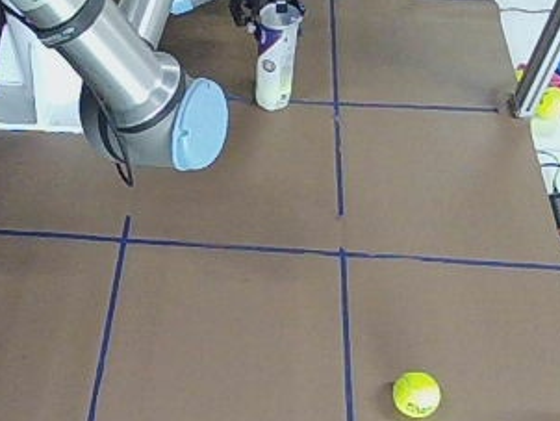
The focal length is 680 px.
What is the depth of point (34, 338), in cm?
113.1
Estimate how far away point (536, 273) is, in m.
1.211
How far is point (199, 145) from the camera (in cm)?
87.6
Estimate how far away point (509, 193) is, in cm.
131.7
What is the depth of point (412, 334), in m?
1.144
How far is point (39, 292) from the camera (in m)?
1.187
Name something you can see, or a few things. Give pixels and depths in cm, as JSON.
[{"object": "white tennis ball can", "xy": [277, 25], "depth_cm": 132.2}, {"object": "Wilson tennis ball", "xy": [416, 394], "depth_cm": 101.9}, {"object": "spare tennis ball on desk", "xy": [553, 102], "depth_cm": 154.5}]
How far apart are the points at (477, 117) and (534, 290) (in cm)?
43.4
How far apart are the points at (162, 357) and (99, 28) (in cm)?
55.2
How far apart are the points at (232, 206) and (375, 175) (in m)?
0.294
